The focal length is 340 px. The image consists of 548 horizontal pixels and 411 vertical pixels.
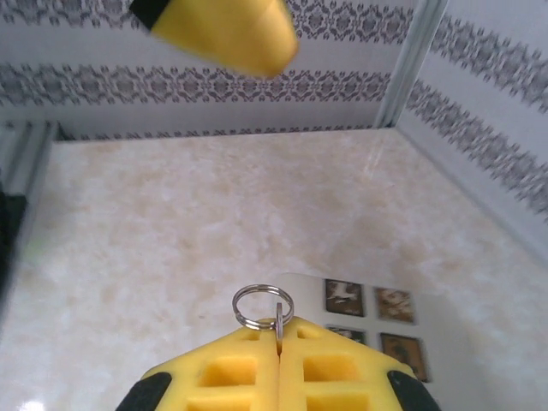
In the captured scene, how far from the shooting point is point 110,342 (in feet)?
1.119

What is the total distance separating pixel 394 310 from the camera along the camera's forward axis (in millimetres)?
316

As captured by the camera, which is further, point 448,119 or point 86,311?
point 448,119

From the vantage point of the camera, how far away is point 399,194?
60.0 centimetres

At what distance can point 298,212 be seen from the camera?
1.732ft

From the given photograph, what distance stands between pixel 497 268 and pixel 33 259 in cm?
62.8

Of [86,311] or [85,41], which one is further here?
[85,41]

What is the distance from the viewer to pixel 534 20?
0.529 m

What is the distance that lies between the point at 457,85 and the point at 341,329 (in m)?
0.600

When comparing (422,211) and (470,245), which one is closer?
(470,245)

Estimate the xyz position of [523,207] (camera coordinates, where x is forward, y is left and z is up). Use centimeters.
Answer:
(56.8, -42.6, 0.3)

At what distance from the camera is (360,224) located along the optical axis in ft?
1.728

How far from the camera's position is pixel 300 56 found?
0.688m

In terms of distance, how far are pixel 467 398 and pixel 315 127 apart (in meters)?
0.656

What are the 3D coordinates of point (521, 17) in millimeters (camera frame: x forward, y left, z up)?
(546, -405, 313)

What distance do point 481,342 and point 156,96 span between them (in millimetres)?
659

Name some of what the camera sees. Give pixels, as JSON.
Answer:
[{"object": "key", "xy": [279, 317]}]

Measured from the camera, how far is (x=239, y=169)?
59.2 centimetres
